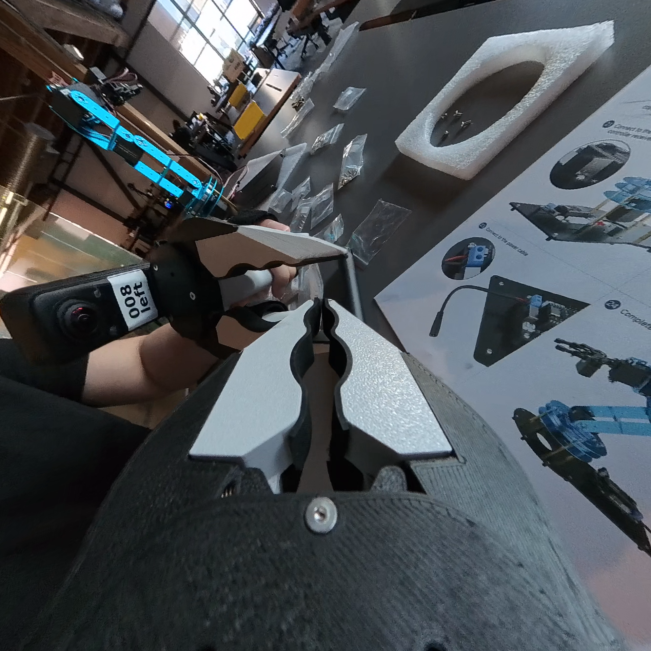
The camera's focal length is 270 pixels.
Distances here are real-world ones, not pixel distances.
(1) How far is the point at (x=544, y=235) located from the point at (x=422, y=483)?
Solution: roughly 179 millimeters
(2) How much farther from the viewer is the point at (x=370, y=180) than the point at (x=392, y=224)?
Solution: roughly 56 millimeters
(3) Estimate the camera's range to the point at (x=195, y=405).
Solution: roughly 77 millimeters
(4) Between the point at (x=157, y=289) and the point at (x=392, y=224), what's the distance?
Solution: roughly 212 millimeters
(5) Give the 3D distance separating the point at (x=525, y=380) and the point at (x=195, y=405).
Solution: roughly 151 millimeters
